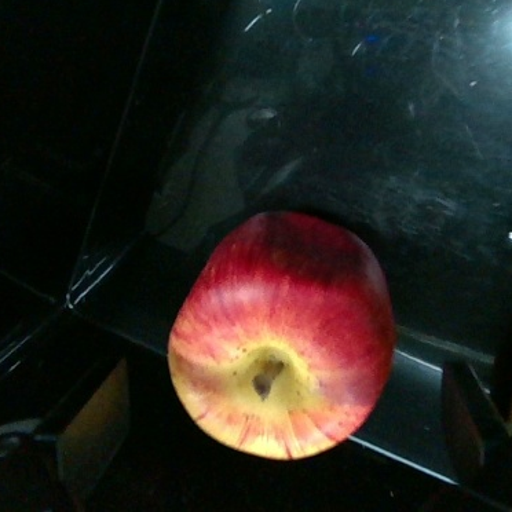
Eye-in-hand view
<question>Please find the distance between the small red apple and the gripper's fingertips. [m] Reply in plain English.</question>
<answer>That's about 0.032 meters.</answer>
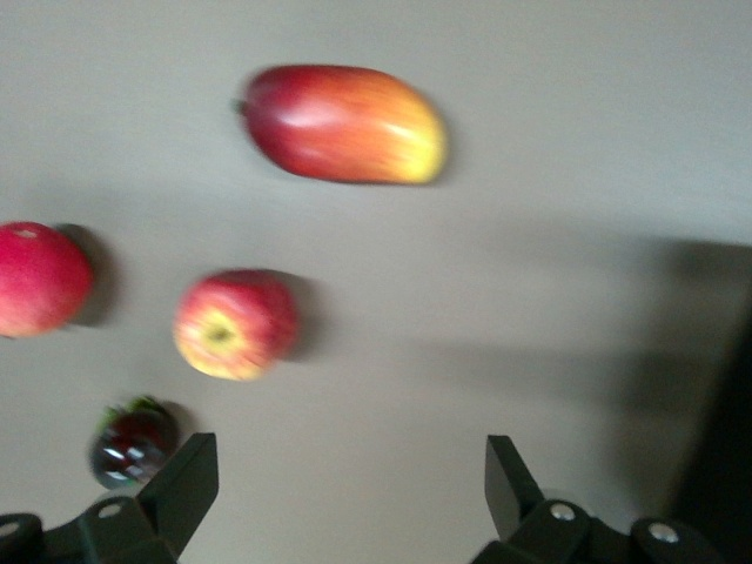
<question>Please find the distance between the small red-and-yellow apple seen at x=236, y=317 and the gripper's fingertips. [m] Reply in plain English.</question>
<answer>That's about 0.135 meters.</answer>
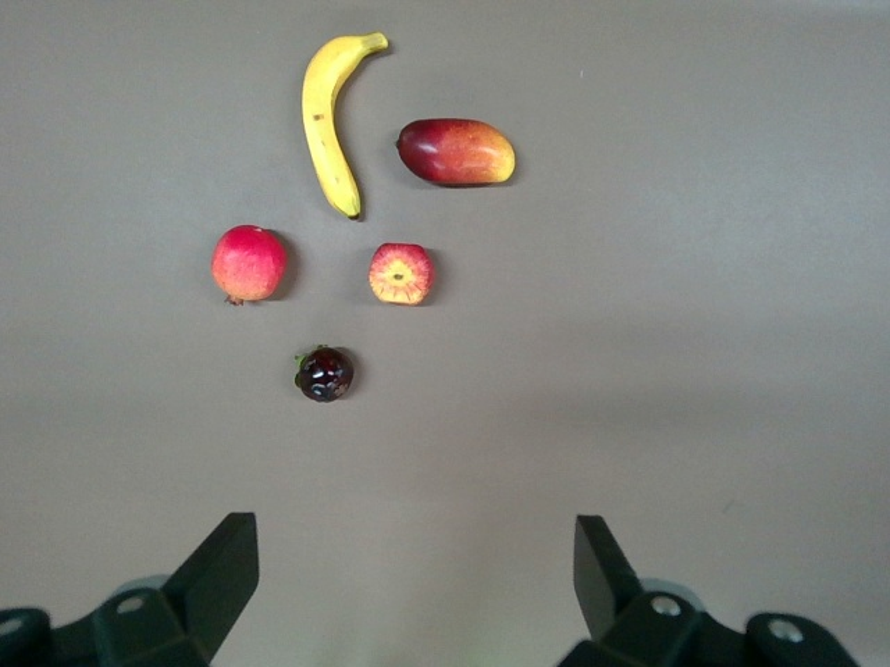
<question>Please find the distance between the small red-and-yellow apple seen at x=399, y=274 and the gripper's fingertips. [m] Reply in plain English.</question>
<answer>That's about 0.406 meters.</answer>
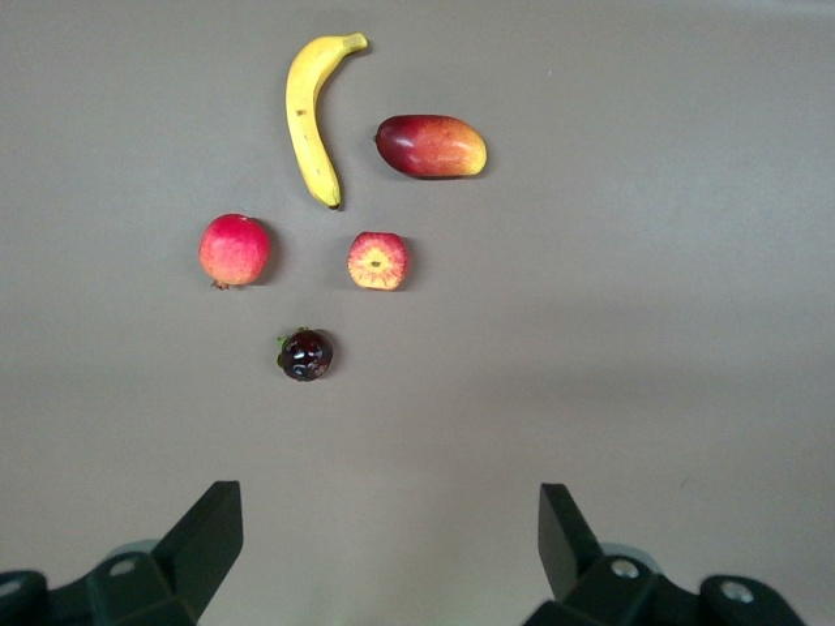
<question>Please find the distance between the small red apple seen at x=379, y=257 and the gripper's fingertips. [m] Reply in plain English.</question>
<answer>That's about 0.401 meters.</answer>
